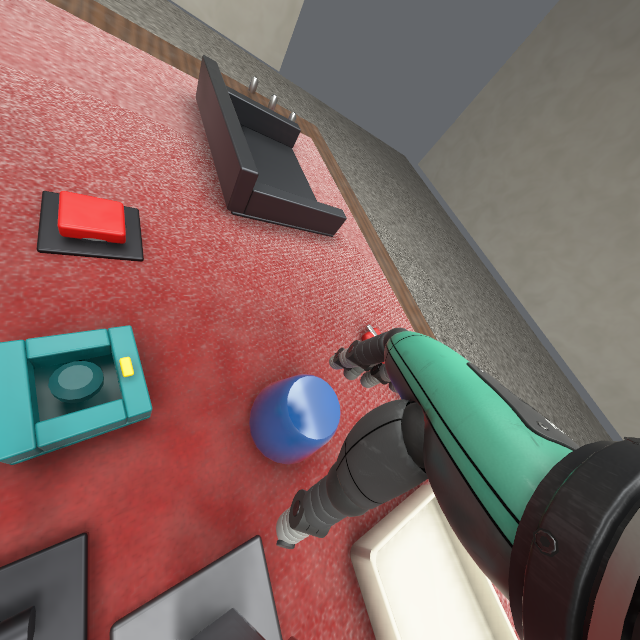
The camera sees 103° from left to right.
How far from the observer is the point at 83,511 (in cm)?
18.8

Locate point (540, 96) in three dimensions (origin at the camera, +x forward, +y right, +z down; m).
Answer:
(4.637, 4.085, -4.141)

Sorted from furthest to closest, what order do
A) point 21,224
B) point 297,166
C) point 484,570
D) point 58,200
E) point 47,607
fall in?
point 297,166 > point 58,200 > point 21,224 > point 47,607 > point 484,570

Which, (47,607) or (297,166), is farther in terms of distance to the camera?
(297,166)

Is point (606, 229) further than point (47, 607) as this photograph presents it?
Yes

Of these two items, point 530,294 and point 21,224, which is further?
point 530,294

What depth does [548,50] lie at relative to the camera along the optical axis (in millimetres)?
4529

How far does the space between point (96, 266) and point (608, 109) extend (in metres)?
6.976

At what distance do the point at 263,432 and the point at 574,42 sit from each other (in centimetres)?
768.8

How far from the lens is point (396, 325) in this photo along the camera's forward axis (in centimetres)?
54.8

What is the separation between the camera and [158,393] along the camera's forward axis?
0.251 m

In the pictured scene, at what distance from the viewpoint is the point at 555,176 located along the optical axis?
177.99 inches

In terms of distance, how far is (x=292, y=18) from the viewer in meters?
3.573

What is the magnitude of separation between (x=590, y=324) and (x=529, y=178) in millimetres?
2904

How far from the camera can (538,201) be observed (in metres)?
4.715

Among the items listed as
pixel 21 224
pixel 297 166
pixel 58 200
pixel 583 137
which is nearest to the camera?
pixel 21 224

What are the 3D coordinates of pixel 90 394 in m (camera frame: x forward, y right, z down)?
(0.201, -0.184, 0.060)

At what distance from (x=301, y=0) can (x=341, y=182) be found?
4.771 m

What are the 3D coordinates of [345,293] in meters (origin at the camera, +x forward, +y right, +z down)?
(0.506, 0.052, -0.054)

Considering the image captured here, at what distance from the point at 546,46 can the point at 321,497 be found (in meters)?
7.881

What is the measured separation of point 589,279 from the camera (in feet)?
13.923

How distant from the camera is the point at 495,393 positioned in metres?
0.083

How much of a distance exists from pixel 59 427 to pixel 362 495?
223 mm
